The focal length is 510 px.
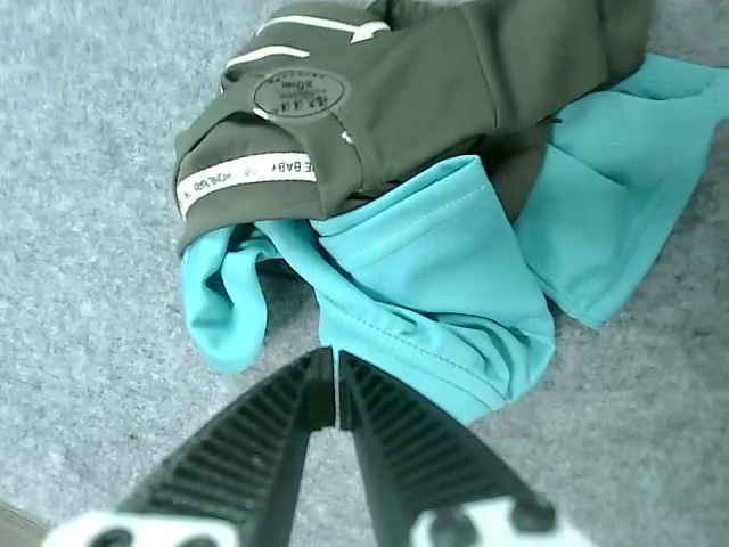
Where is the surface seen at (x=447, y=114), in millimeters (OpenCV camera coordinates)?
(32, -61, 195)

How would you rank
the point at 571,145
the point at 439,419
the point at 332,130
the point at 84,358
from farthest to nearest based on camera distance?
the point at 84,358
the point at 571,145
the point at 332,130
the point at 439,419

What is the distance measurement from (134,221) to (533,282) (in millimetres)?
219

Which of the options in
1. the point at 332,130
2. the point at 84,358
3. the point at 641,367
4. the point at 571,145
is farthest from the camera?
the point at 84,358

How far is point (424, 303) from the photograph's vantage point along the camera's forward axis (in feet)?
0.70

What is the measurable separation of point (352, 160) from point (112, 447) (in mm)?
237

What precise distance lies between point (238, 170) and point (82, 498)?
24.3 centimetres

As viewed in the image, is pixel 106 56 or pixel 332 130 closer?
pixel 332 130

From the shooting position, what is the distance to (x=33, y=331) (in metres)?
0.31

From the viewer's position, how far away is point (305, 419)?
114 millimetres

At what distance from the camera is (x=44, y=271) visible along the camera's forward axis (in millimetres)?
308

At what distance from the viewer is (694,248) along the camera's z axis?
238mm

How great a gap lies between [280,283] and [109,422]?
0.449 ft

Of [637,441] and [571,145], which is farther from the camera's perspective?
[637,441]

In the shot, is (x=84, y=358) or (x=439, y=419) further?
(x=84, y=358)

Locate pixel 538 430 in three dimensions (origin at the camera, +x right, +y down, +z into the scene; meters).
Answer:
(0.088, 0.077, 0.258)

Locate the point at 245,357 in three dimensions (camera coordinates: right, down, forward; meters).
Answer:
(-0.053, 0.037, 0.233)

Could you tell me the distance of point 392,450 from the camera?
9.5cm

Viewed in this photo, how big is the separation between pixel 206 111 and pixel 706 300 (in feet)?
0.77

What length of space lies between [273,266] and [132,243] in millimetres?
89

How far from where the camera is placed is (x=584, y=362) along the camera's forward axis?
0.25 meters

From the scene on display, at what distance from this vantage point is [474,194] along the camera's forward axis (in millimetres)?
185

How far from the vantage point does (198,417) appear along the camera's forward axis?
0.968ft
